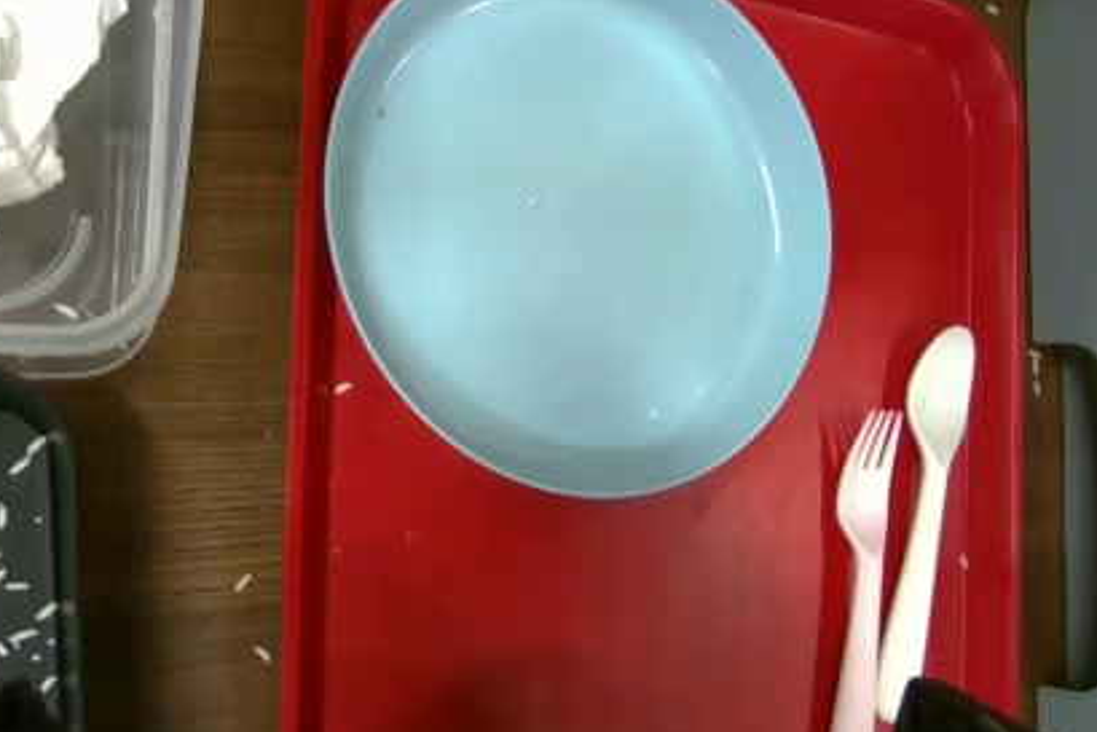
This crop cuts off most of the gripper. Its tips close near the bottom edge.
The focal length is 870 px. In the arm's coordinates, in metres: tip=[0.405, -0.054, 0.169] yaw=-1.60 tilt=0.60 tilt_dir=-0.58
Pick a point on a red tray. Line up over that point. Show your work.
Red tray: at (561, 650)
Spot straight below the gripper: (271, 553)
Offset right in the image ≈ 0.098 m
Offset up in the image ≈ -0.035 m
Image right, in the arm's axes = (cos(yaw), sin(yaw)) = (cos(-1.60), sin(-1.60)) = (-0.029, -1.000)
Image up, in the arm's axes = (-sin(yaw), cos(yaw)) = (1.000, -0.029)
Move = offset right × image right + offset up × image up = 0.098 × (-0.029, -1.000) + (-0.035) × (1.000, -0.029) = (-0.038, -0.097) m
Target = tip + move = (0.405, -0.054) + (-0.038, -0.097) = (0.367, -0.151) m
Length of the move = √((-0.038)² + (-0.097)²) = 0.104 m
Already lined up (within 0.02 m)? 0.104 ≥ 0.02, so no
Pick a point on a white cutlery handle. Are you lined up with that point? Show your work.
White cutlery handle: at (913, 599)
Spot straight below the gripper: (271, 553)
Offset right in the image ≈ 0.246 m
Offset up in the image ≈ -0.024 m
Image right, in the arm's axes = (cos(yaw), sin(yaw)) = (cos(-1.60), sin(-1.60)) = (-0.029, -1.000)
Image up, in the arm's axes = (-sin(yaw), cos(yaw)) = (1.000, -0.029)
Move = offset right × image right + offset up × image up = 0.246 × (-0.029, -1.000) + (-0.024) × (1.000, -0.029) = (-0.031, -0.245) m
Target = tip + move = (0.405, -0.054) + (-0.031, -0.245) = (0.374, -0.299) m
Length of the move = √((-0.031)² + (-0.245)²) = 0.247 m
Lined up (within 0.02 m)? 0.247 ≥ 0.02, so no
